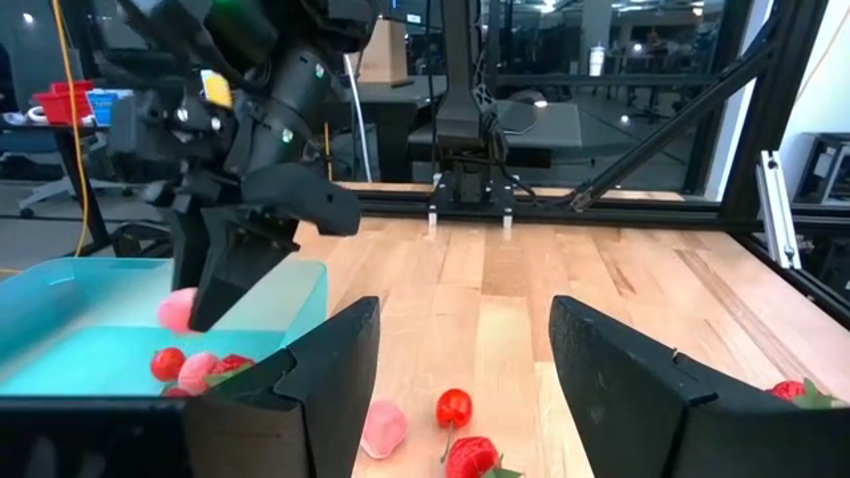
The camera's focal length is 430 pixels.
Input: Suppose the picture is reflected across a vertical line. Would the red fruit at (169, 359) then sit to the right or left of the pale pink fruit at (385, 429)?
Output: right
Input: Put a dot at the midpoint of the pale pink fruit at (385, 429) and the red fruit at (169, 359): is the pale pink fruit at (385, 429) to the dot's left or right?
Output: right
